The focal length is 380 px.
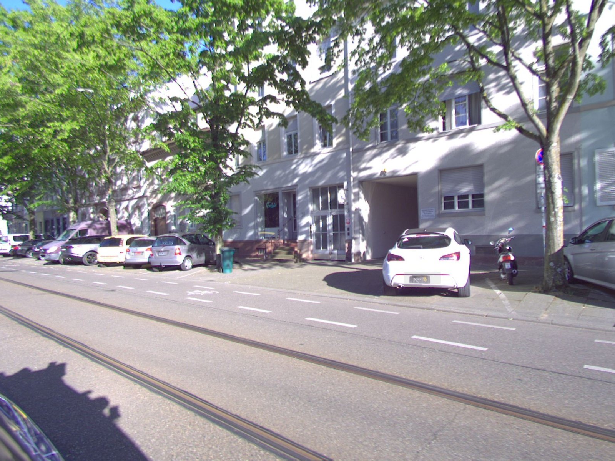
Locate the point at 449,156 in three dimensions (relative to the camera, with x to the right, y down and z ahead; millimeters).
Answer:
(5154, -2611, 13715)

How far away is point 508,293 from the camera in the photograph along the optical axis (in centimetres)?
799

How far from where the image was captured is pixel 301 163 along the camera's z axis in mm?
18775

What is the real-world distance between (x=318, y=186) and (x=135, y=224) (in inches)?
771

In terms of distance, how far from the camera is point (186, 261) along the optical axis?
16.3 m

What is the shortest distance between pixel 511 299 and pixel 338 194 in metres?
10.8

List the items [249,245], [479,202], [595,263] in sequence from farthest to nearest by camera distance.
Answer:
[249,245], [479,202], [595,263]

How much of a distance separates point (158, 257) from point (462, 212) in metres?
12.1

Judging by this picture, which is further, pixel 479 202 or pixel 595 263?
pixel 479 202

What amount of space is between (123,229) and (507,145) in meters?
23.8

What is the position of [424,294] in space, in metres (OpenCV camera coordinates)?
(2.67, 1.41, 8.61)

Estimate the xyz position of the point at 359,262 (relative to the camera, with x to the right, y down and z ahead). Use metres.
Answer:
(2.25, 1.37, 16.48)

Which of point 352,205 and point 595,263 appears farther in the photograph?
point 352,205

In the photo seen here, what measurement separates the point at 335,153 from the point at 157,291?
9.83 meters

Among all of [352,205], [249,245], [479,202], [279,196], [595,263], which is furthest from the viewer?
[249,245]

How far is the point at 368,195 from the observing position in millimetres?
17228

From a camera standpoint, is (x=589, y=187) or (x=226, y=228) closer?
(x=589, y=187)

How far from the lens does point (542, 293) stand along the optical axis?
759 centimetres

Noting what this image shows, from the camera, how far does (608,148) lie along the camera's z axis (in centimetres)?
1058

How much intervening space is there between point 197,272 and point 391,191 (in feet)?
32.2

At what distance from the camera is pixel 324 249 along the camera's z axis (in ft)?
64.1

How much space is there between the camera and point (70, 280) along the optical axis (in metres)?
15.2

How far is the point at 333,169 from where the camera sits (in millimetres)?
17377
